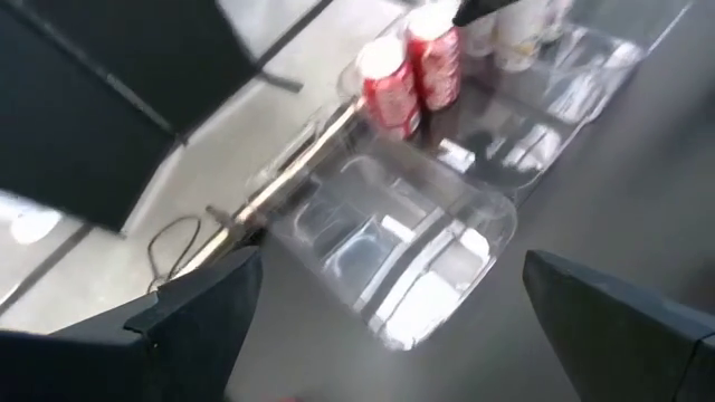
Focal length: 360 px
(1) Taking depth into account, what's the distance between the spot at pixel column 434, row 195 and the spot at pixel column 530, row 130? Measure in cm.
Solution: 15.3 centimetres
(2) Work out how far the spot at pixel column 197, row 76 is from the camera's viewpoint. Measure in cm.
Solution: 164.2 centimetres
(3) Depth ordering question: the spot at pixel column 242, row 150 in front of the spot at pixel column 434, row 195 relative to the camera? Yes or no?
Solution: no
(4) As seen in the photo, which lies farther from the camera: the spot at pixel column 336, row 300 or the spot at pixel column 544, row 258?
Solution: the spot at pixel column 336, row 300
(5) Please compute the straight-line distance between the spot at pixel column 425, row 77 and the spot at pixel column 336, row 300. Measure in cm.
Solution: 29.6 centimetres
